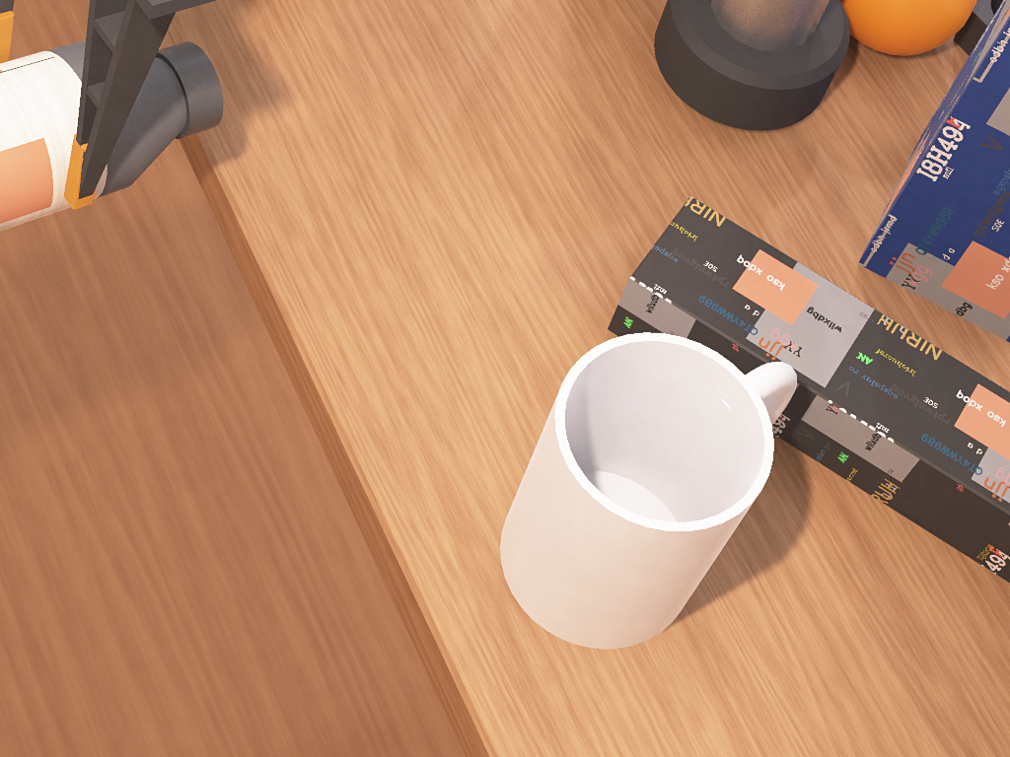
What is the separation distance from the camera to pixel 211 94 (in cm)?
61.2

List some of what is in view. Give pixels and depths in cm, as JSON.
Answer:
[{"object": "mug", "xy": [654, 463], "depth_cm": 65.6}]

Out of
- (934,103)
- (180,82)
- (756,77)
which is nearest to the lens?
(180,82)

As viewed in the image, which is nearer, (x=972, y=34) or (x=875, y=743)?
(x=875, y=743)

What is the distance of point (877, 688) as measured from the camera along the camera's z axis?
0.652 metres

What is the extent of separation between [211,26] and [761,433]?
30.1 centimetres

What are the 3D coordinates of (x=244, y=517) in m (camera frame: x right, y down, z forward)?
(-0.203, 0.109, 1.447)

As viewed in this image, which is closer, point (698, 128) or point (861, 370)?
point (861, 370)

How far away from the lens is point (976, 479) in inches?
25.91

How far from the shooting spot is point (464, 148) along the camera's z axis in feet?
2.422

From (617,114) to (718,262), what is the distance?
10.5 cm

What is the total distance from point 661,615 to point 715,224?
15.6 cm

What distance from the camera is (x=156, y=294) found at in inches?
60.37

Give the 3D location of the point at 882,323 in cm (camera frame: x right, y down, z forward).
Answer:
(13.9, -2.0, 68.5)

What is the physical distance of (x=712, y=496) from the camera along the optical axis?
2.074 feet

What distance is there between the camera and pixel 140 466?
4.768 ft

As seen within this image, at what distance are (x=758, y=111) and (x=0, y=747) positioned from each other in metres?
0.823

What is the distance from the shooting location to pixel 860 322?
0.683m
